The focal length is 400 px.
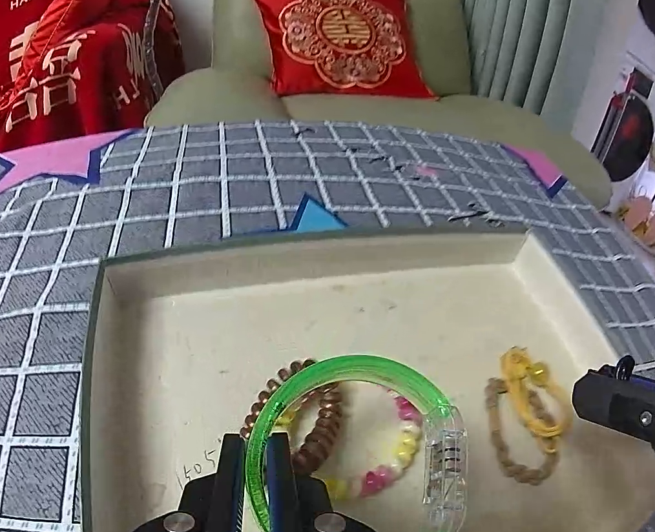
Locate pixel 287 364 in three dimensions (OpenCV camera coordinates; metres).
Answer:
(-0.019, 0.048, 0.189)

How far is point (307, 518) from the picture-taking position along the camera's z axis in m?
0.069

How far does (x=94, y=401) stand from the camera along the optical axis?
0.436 feet

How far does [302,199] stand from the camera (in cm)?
30.6

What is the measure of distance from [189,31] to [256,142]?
1211 mm

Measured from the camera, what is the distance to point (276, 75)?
86.8 centimetres

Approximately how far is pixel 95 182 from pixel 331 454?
291mm

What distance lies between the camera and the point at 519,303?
0.257 metres

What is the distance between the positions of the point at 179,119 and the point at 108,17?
2.097 ft

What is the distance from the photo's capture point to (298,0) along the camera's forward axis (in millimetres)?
832

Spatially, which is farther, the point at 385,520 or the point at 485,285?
the point at 485,285

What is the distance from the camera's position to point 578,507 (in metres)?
0.152

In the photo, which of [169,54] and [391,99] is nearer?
[391,99]

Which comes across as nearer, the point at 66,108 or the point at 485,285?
the point at 485,285

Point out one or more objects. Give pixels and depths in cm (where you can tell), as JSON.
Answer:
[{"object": "red cushion", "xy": [337, 40], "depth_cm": 84.9}, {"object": "brown bead bracelet", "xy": [327, 425]}, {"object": "cream-lined tray", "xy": [318, 263], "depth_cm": 23.0}, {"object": "green see-through bangle", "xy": [356, 367]}, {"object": "braided cord bracelet", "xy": [528, 418]}]

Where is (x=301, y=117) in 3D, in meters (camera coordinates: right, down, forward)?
(-0.042, -0.298, 0.760)

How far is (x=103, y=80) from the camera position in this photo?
2.028 ft

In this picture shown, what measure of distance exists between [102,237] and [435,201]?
26.7 centimetres
